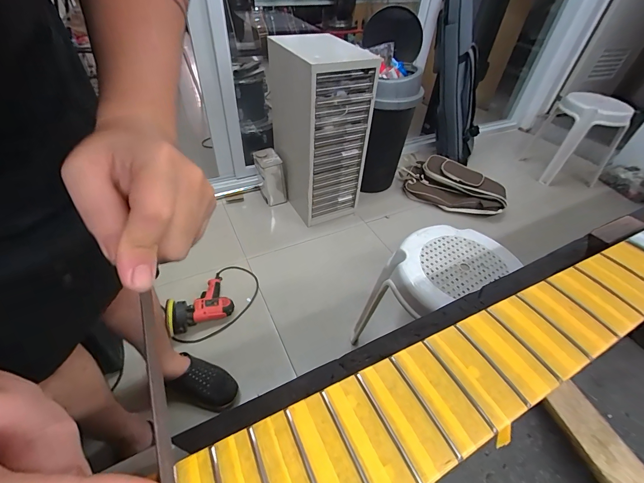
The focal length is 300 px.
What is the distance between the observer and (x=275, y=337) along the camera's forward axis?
3.461 ft

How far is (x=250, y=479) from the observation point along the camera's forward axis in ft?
0.391

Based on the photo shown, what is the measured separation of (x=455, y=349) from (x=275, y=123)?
1.420 metres

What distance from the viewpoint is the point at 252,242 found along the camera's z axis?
62.76 inches

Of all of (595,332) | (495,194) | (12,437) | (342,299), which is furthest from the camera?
(495,194)

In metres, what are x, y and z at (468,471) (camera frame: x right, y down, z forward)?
(0.085, 0.134, 0.176)

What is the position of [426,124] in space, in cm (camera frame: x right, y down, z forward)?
(75.9, -85.1, 219.8)

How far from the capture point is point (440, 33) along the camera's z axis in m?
1.545

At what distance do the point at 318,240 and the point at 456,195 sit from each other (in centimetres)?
79.0

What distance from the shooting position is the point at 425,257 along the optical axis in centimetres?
75.6

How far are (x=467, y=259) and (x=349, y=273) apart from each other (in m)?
0.708

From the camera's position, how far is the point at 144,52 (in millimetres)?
293

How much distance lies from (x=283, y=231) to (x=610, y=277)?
146.6 centimetres

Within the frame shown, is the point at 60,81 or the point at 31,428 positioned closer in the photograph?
the point at 31,428

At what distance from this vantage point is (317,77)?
3.454ft

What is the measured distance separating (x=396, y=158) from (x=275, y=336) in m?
1.153

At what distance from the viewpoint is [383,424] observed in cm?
13.4

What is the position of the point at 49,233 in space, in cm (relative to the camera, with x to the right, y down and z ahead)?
(-36.6, -1.1, 40.7)

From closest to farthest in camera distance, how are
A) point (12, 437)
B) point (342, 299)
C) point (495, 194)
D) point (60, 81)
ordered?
point (12, 437)
point (60, 81)
point (342, 299)
point (495, 194)

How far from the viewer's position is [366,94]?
1.155 metres

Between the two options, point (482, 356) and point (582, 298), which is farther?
point (582, 298)

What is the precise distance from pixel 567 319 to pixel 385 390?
0.390 feet

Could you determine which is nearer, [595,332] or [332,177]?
[595,332]
